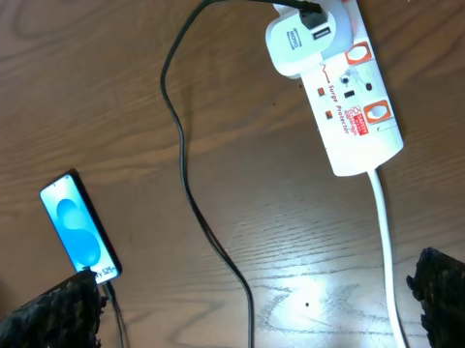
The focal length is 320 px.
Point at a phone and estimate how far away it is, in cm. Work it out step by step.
Position in the image: (64, 196)
Endpoints: (56, 179), (104, 281)
Apparent size = sqrt((104 - 56)**2 + (281 - 179)**2) = 113 px
Actual size ~ 15.8 cm
Depth = focal length * actual size / apparent size = 320 * 15.8 / 113 = 44.7 cm
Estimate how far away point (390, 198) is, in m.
0.304
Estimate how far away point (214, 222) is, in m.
0.373
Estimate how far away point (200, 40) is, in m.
0.345
